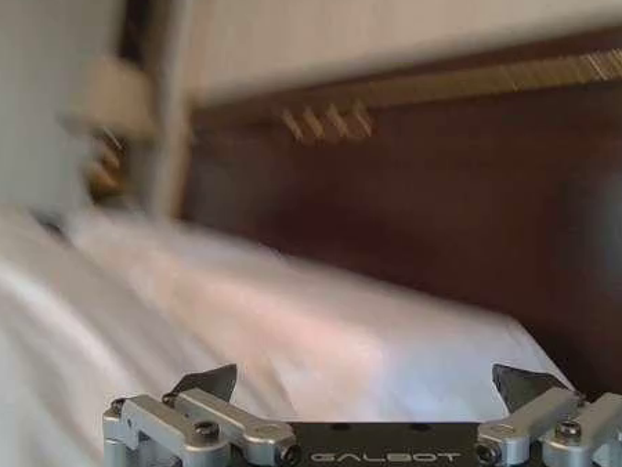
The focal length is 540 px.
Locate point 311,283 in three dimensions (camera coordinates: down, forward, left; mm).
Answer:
(91, 974, -3)

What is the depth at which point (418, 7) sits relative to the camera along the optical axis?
131.0cm

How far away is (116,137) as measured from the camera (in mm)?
2563

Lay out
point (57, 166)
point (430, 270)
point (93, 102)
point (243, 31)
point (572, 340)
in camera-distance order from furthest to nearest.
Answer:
point (57, 166) → point (93, 102) → point (243, 31) → point (430, 270) → point (572, 340)

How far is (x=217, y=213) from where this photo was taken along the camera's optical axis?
77.67 inches

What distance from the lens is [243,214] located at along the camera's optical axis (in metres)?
1.813

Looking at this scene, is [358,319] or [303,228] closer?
[358,319]

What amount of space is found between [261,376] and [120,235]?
1.026 meters

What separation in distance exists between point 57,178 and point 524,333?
3.520 metres

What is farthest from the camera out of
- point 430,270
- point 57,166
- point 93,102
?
point 57,166

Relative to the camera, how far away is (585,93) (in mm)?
893

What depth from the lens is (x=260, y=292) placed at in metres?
0.832

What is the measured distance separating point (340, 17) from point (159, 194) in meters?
1.341

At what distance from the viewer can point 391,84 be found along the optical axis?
1272 mm

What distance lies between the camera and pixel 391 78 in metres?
1.273

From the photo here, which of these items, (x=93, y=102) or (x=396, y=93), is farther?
(x=93, y=102)

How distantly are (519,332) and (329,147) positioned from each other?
826 millimetres

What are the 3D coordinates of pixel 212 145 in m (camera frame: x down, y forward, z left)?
(-0.333, 2.084, 0.369)

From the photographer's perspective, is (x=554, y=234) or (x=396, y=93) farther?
(x=396, y=93)

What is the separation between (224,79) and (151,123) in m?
0.551

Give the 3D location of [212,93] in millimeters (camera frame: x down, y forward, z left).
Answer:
(-573, 2248, 398)

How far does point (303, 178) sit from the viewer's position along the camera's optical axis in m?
1.548

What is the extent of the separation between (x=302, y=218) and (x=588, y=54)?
850mm
